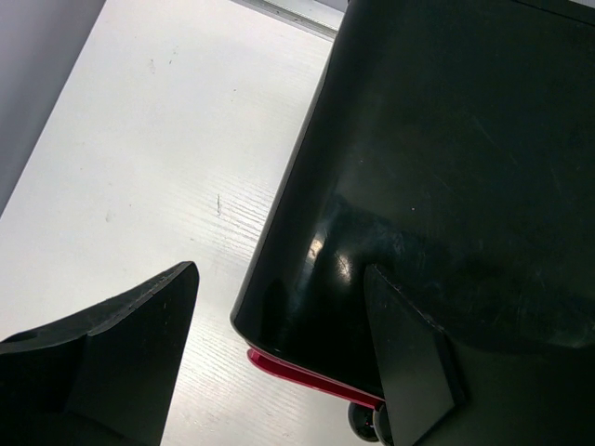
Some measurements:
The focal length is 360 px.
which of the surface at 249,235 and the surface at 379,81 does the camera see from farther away The surface at 249,235
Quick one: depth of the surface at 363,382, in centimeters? 14.9cm
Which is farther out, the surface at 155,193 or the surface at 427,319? The surface at 155,193
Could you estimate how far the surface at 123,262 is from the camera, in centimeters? 34.5cm
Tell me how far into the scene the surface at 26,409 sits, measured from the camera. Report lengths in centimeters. 5.8cm
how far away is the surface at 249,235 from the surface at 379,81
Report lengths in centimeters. 21.3cm
